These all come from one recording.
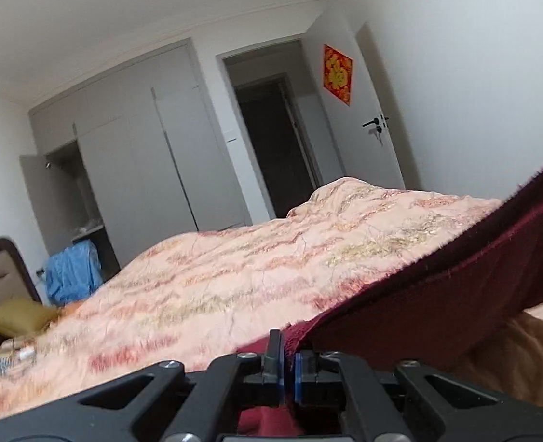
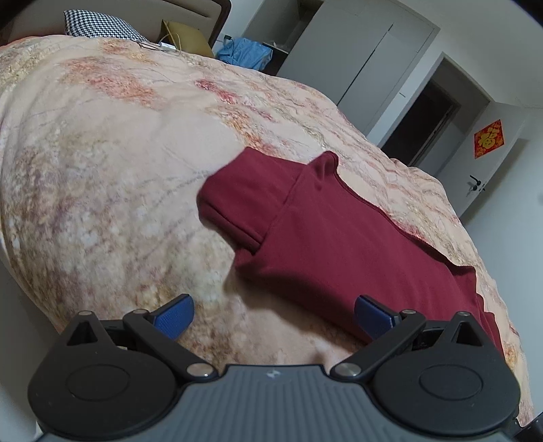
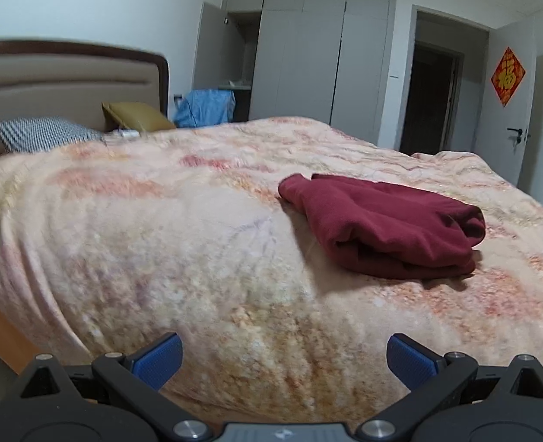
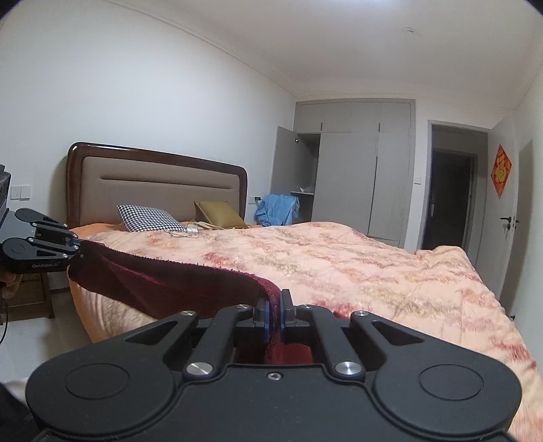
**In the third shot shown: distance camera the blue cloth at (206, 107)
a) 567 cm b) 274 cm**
b) 274 cm

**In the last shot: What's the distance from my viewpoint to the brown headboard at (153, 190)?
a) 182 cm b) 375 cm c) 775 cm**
a) 182 cm

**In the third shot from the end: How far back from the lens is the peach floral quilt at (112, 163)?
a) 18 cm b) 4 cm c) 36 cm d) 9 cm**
a) 18 cm

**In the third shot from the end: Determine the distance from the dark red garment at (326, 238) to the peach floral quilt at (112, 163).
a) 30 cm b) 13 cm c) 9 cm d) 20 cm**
d) 20 cm

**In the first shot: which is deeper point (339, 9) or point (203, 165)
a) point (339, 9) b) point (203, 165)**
b) point (203, 165)

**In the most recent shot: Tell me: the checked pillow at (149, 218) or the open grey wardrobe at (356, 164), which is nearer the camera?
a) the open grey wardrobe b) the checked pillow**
b) the checked pillow

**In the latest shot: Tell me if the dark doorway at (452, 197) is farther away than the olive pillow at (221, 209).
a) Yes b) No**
a) Yes

